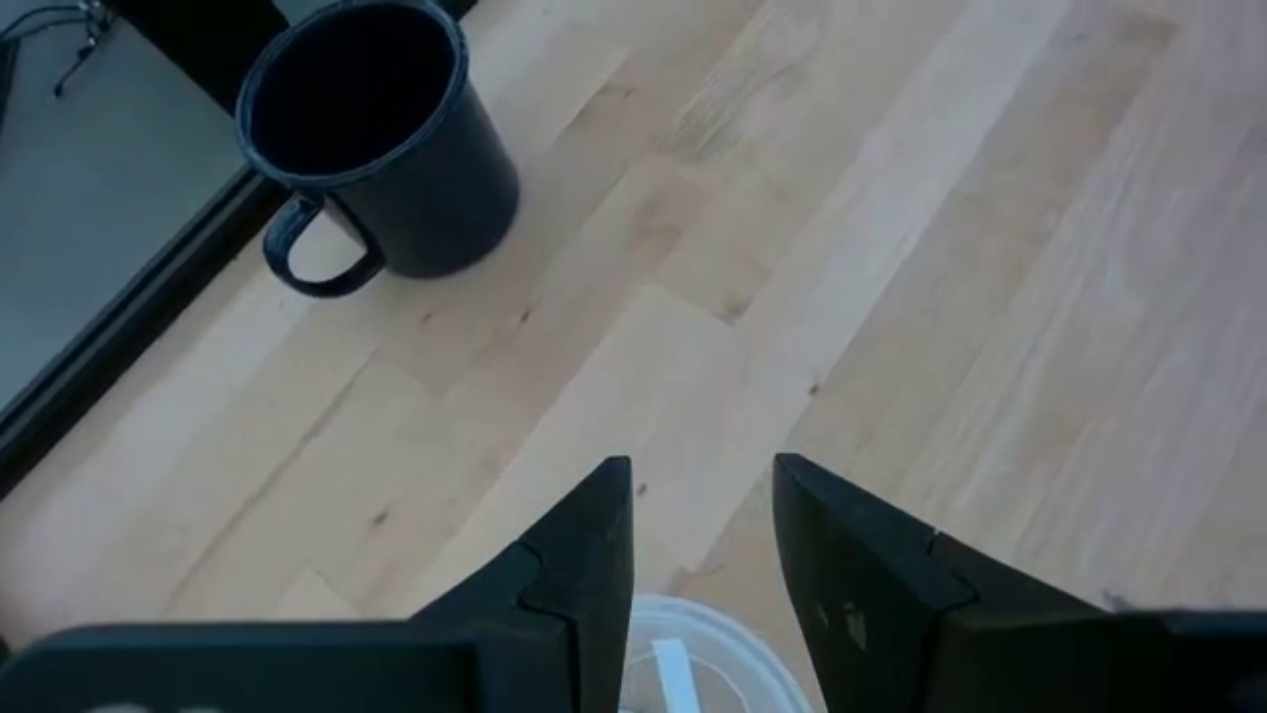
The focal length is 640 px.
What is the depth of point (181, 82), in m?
1.761
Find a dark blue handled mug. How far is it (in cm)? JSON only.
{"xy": [367, 131], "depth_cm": 31.8}
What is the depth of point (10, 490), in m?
0.317
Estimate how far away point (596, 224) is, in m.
0.327
